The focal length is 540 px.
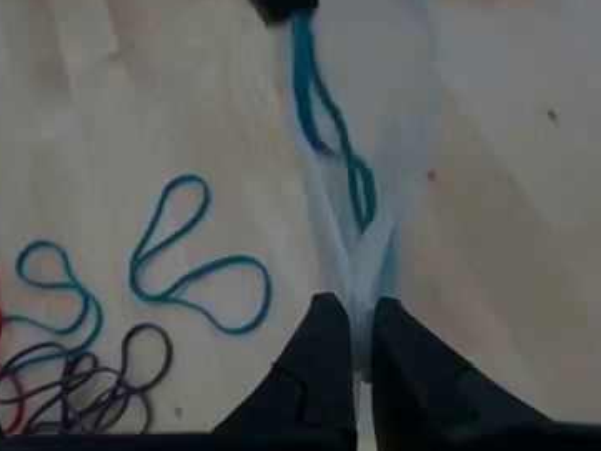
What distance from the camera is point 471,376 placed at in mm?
69

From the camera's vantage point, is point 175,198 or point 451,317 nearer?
point 451,317

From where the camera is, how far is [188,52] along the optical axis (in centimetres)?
37.1

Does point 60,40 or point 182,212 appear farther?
point 60,40

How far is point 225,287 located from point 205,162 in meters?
0.083

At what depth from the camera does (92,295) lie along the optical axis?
0.303 m

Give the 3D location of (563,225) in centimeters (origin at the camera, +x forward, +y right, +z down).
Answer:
(25.7, 12.5, 0.0)

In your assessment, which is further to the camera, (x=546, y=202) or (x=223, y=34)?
(x=223, y=34)

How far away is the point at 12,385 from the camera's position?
288 mm

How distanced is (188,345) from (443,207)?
5.81 inches

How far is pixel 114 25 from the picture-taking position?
403 mm

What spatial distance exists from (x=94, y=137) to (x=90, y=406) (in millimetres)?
175

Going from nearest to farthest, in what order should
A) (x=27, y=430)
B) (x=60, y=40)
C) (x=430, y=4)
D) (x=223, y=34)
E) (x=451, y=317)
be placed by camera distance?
(x=451, y=317) → (x=27, y=430) → (x=430, y=4) → (x=223, y=34) → (x=60, y=40)

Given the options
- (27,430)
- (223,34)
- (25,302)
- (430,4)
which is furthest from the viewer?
(223,34)

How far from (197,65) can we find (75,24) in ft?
0.412

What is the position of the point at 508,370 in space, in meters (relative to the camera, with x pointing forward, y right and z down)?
(0.235, 0.091, 0.063)

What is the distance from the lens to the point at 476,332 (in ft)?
0.804

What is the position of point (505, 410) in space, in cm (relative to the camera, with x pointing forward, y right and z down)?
(6.1, 2.3, 2.1)

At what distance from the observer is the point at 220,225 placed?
0.993 ft

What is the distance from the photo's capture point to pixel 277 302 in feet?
0.900

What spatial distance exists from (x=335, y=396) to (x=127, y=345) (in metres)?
0.243

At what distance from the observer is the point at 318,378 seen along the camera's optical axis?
6.9 cm

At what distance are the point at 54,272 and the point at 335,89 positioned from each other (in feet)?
0.652
